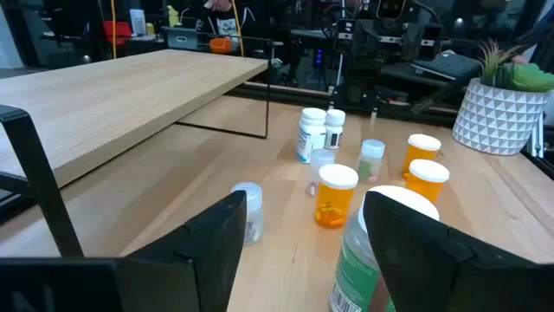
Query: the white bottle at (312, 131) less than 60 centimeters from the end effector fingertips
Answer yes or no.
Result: yes
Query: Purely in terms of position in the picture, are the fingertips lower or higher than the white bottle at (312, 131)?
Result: lower
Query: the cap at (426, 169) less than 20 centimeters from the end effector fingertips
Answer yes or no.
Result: no
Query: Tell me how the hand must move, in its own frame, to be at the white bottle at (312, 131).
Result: right: 4.3 centimeters; down: 5.8 centimeters; forward: 34.7 centimeters
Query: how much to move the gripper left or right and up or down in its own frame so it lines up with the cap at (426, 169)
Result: right: 17.4 centimeters; down: 7.7 centimeters
